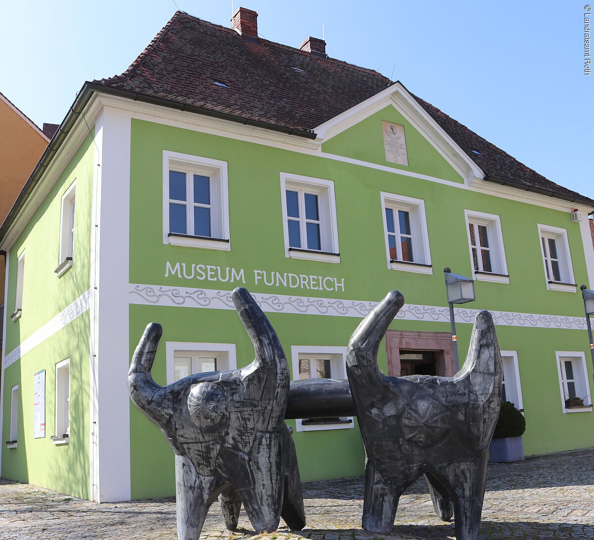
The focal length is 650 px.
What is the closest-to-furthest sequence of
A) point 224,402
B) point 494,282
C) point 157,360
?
point 224,402 → point 157,360 → point 494,282

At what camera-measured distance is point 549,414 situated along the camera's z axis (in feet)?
45.6

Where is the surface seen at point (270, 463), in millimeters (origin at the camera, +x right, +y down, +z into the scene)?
(-155, 1113, 3746)

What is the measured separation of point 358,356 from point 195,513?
129 cm

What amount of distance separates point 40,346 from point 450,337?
26.0 ft

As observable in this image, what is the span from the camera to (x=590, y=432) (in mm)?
14641

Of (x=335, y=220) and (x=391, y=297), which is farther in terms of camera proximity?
(x=335, y=220)

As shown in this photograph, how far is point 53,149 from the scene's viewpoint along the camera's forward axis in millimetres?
11492

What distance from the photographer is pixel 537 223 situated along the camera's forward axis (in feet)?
50.9

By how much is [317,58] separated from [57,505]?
1273 centimetres

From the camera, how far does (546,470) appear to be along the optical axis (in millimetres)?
10141

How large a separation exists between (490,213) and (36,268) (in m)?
9.83

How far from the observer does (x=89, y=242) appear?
9938 millimetres

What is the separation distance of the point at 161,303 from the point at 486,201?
8.18 meters

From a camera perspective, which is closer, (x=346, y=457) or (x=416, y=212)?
(x=346, y=457)

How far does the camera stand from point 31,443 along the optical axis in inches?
498

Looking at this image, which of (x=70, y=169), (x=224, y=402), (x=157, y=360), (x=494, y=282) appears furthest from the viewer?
(x=494, y=282)

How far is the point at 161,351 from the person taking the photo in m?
9.55

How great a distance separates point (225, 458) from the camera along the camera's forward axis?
3.73m

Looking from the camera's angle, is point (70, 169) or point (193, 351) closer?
point (193, 351)

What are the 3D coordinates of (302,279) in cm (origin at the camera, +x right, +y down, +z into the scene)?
(10, 17, 1121)

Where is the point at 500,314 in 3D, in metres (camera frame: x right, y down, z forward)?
(4.31, 0.95, 13.80)

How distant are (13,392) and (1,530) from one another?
876 cm
